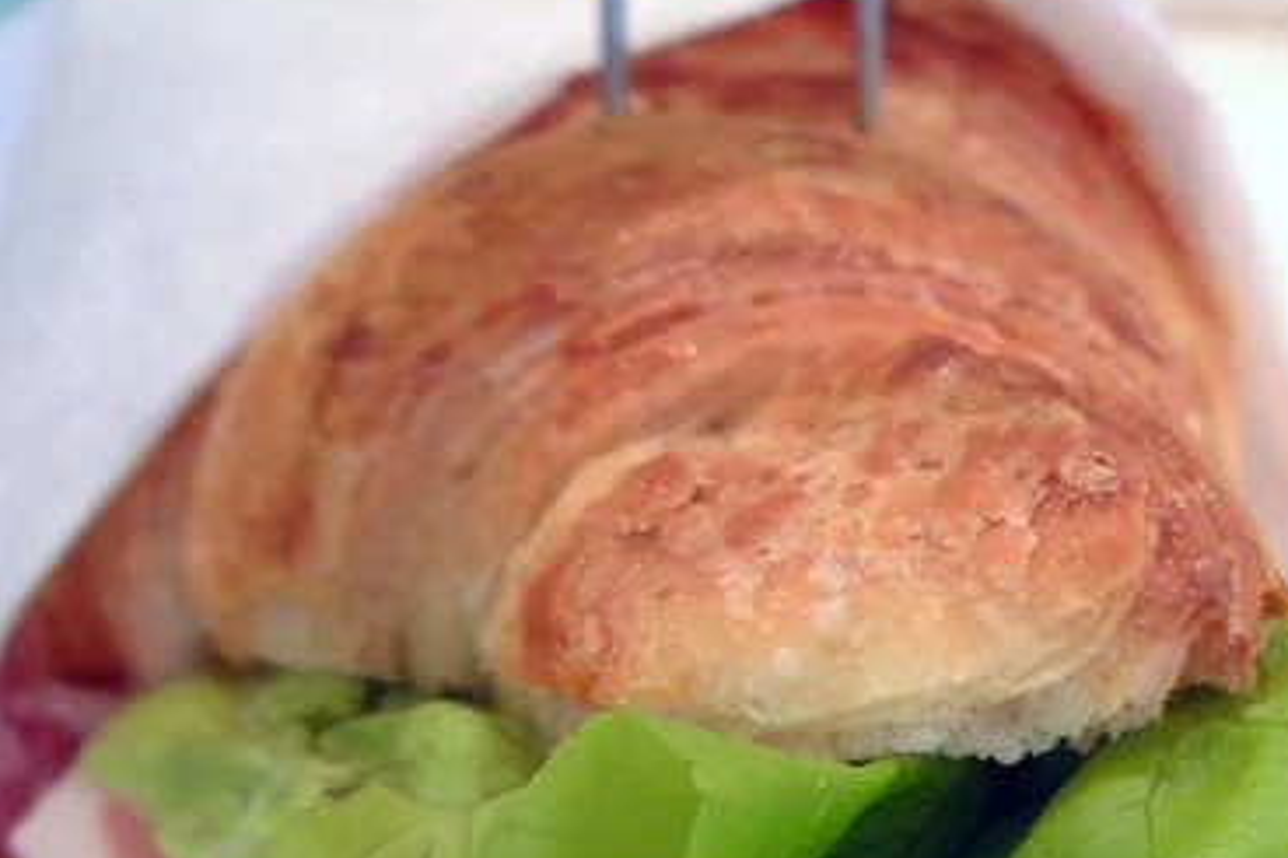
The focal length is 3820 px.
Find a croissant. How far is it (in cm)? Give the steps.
Location: (733, 418)
Edges: (50, 586), (1226, 355)
Size in pixels = √((1226 - 50)² + (586 - 355)²) = 1198 px
True size ≈ 8.2 cm
Depth = focal length · true size / size in pixels = 3820 · 8.2 / 1198 = 26.1 cm
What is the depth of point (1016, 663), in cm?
22.1
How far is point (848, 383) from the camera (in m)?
0.242
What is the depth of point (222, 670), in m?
0.297
